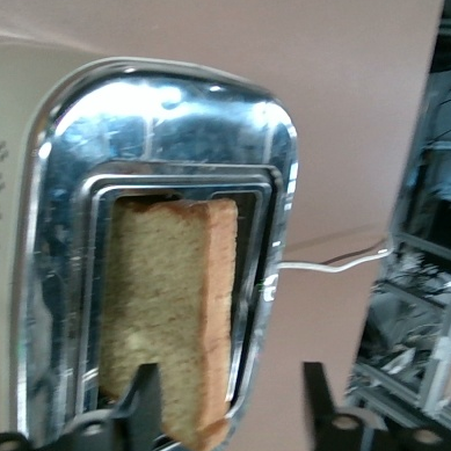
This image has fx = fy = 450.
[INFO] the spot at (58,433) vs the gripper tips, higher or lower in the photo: lower
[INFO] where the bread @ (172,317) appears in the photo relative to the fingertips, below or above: above
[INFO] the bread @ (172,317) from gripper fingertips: 45 mm
